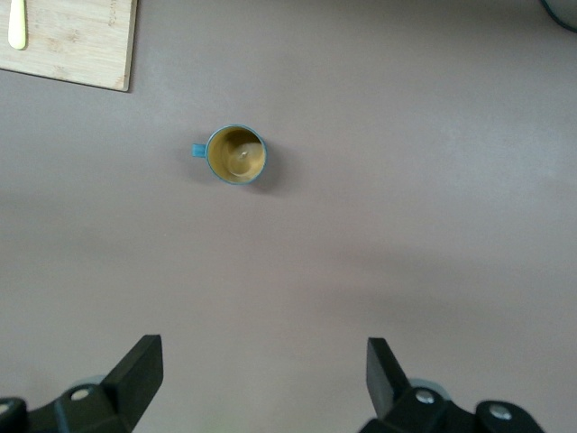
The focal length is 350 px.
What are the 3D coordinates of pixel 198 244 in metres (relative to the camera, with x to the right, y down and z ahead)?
(-0.156, 0.044, 0.594)

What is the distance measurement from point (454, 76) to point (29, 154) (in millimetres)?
698

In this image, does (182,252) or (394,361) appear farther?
(182,252)

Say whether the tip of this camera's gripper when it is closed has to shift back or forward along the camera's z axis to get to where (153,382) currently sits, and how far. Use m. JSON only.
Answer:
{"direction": "back", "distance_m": 0.021}

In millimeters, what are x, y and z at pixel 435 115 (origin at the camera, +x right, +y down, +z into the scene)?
(234, -166, 560)

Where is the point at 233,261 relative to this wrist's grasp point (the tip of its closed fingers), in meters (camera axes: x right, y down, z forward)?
(-0.088, 0.014, 0.436)

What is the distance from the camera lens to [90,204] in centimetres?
58.0

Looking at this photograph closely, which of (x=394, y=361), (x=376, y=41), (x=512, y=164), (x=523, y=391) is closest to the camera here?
(x=394, y=361)

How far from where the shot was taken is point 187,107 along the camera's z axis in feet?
1.817

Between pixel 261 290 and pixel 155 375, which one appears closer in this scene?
pixel 155 375

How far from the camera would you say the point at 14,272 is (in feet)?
1.965

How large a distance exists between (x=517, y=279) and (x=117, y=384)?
67.8 cm

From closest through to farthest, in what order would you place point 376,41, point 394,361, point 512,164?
point 394,361 → point 376,41 → point 512,164

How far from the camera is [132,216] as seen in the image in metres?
0.584

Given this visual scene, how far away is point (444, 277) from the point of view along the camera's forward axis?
23.97 inches

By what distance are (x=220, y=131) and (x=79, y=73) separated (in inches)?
10.18

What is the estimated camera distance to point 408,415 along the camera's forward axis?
96mm

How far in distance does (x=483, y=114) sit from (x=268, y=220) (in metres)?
0.391

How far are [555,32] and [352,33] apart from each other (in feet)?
1.039

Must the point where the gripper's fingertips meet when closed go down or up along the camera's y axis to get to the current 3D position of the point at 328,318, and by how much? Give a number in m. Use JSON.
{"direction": "down", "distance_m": 0.120}

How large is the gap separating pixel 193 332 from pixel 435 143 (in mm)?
528

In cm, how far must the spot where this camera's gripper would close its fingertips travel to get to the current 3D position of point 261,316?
47.0

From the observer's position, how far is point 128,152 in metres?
0.565

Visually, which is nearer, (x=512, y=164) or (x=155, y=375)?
(x=155, y=375)

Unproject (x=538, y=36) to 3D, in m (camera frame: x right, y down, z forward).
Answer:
(0.387, -0.283, 0.541)

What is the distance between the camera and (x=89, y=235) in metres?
0.589

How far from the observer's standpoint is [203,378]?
63.9 centimetres
